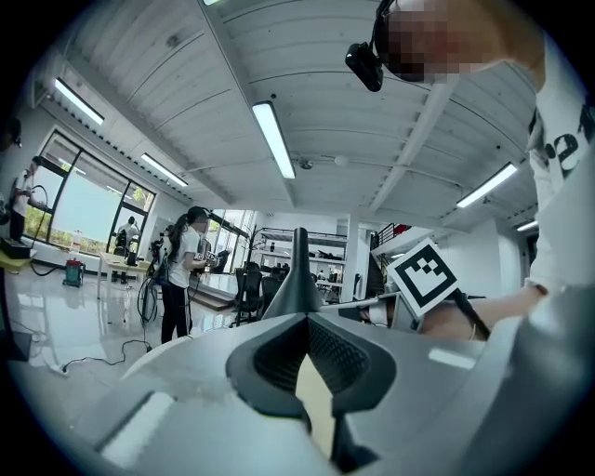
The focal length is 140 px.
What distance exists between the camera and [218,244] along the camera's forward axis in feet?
14.840

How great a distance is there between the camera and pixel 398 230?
4564 millimetres

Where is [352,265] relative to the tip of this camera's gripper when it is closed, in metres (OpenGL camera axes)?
(0.958, -0.402, -2.387)

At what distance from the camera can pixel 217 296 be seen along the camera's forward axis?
108.41 inches

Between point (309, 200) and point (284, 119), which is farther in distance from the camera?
point (309, 200)

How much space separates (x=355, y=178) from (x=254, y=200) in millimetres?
2313

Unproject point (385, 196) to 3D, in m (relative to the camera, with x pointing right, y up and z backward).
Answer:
(1.406, 0.739, -2.074)

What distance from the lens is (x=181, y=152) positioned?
171.3cm

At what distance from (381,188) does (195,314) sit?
3.789 metres

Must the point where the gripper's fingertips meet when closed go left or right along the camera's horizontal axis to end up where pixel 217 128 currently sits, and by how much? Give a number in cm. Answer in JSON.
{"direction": "left", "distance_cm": 107.8}

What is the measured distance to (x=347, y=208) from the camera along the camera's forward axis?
278.5 centimetres

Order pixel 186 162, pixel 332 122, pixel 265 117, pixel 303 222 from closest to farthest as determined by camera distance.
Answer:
pixel 265 117
pixel 332 122
pixel 186 162
pixel 303 222

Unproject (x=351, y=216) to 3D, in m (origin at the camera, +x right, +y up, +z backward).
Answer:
(1.038, 0.505, -2.733)

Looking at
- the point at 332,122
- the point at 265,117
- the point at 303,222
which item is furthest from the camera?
the point at 303,222

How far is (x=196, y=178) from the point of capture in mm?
2214

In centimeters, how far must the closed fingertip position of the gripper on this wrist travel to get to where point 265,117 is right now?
145.0

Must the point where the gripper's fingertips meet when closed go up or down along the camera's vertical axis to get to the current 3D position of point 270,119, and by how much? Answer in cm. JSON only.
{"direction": "up", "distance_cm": 111.6}

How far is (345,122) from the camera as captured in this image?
1171mm

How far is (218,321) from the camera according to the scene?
188.4 centimetres

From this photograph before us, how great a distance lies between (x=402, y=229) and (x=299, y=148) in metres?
4.534

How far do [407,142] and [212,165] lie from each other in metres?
2.905

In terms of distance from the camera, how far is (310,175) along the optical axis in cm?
213.9

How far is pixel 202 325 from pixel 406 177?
3743 mm

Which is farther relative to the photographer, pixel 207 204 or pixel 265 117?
pixel 207 204

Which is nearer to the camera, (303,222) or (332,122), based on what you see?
(332,122)

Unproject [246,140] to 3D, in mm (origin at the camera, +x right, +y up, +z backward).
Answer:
(-717, 1337, -1571)

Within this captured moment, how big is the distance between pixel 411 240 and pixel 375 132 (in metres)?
3.755
